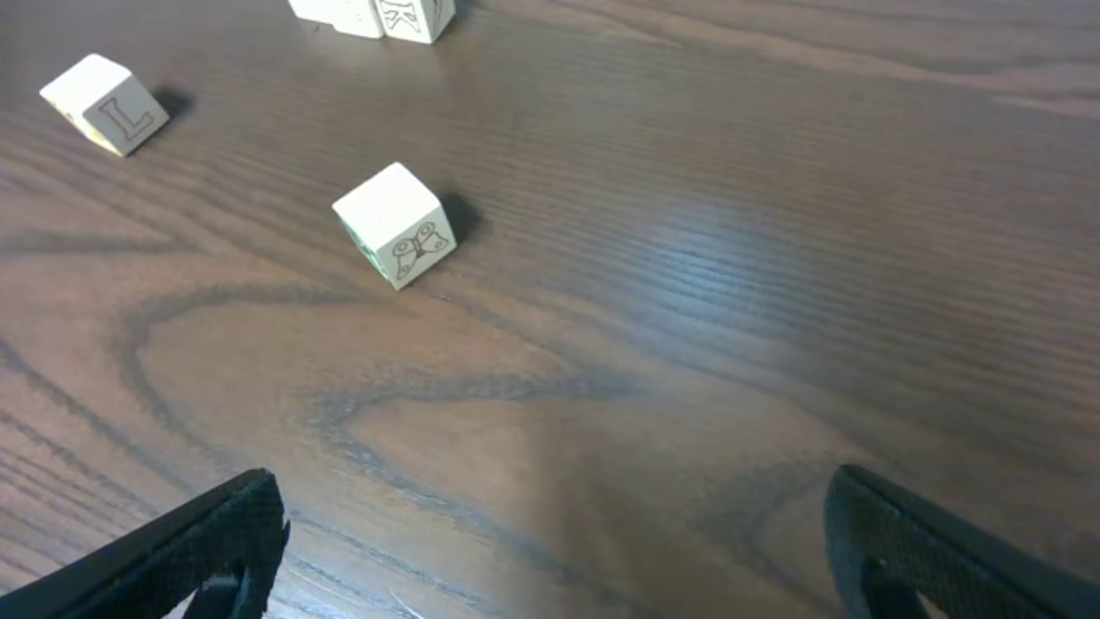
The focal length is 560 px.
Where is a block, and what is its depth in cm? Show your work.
Position in the image: (97, 93)
Opposite edges: (79, 130), (132, 76)
Apparent span = sqrt((132 - 79)^2 + (130 - 76)^2) = 76 px
Physical span: about 3.5 cm
Distance from the camera = focal length * physical span / apparent span = 560 * 3.5 / 76 = 25.8 cm
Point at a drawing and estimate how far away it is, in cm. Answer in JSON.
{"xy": [425, 243], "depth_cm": 21.3}
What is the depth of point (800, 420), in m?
0.185
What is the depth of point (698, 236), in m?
0.222
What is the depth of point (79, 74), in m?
0.254
